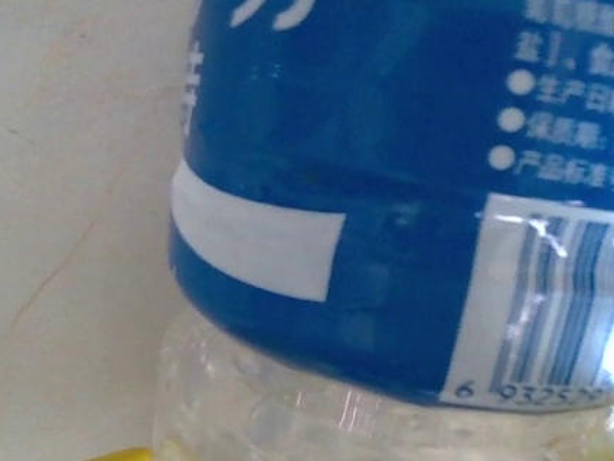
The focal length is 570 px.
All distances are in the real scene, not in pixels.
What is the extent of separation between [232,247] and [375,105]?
24 mm

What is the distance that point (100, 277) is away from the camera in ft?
0.351

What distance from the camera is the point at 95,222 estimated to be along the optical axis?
0.105 m

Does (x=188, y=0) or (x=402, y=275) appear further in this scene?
(x=188, y=0)

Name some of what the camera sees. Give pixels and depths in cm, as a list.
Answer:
- blue-labelled bottle [428, 208]: 6.2 cm

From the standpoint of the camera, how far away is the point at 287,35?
0.067 metres

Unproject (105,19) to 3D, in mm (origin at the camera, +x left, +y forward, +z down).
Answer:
(33, 98, -35)

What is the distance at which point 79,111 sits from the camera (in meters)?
0.101

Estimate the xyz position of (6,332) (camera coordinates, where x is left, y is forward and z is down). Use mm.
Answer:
(56, 109, 19)

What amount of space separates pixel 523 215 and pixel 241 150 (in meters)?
0.034

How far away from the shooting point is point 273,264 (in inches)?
2.68

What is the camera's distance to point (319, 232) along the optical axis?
65mm

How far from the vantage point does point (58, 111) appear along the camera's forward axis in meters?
0.101

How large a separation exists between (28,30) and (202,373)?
2.57 inches

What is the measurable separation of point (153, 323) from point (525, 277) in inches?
2.84

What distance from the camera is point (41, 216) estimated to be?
10.4 cm

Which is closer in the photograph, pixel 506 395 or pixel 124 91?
pixel 506 395
